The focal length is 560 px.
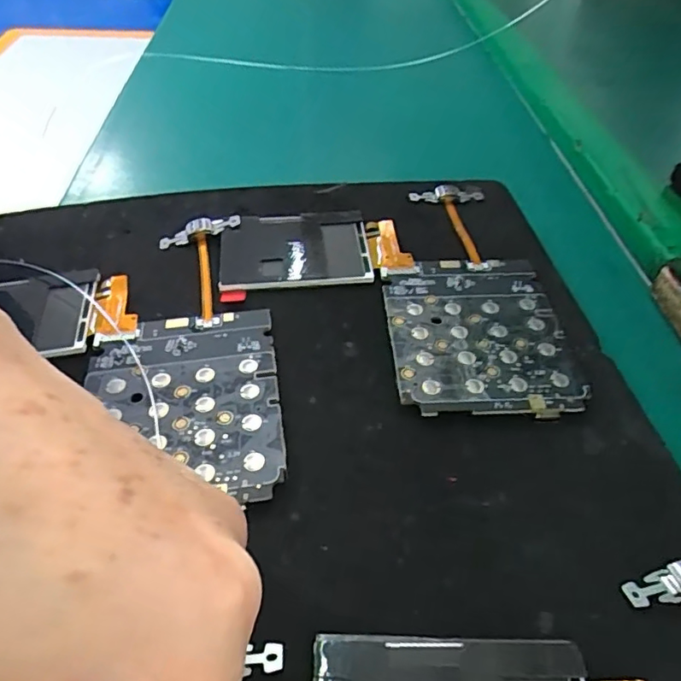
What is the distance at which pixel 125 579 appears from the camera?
0.271ft

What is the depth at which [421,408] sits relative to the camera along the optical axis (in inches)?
6.93

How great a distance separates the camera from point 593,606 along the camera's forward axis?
138 millimetres

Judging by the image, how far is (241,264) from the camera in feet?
0.735

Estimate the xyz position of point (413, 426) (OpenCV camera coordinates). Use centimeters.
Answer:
(2.3, 2.7, 17.5)

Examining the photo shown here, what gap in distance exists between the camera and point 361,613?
137 mm

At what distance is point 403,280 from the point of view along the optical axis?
22.0cm

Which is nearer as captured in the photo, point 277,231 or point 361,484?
point 361,484

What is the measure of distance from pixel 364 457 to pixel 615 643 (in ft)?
0.255

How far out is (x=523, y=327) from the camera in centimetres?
20.1

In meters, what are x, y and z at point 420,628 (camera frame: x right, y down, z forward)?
(0.019, 0.069, 0.134)

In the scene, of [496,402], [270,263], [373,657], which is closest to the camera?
[373,657]

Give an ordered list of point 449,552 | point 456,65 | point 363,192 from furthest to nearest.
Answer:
point 456,65
point 363,192
point 449,552

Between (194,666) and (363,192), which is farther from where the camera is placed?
(363,192)

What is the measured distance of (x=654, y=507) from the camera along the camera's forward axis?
0.155 m

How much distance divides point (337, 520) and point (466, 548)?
3.6cm

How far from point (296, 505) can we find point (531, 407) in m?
0.080

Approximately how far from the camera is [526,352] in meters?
0.193

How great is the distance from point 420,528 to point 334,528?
0.078 ft

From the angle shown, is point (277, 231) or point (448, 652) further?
point (277, 231)

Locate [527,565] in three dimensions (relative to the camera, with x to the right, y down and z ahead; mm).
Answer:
(49, 59, 147)

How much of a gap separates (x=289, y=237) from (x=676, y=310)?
0.167 meters

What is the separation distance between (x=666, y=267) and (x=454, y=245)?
9.7cm
